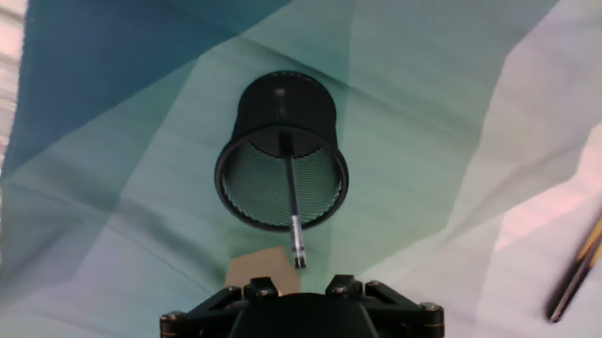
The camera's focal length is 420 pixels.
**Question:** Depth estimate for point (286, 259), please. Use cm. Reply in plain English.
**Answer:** I'd say 45.7 centimetres.

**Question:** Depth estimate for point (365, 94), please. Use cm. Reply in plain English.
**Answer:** I'd say 35.1 centimetres.

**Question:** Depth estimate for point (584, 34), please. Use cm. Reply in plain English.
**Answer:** I'd say 32.1 centimetres.

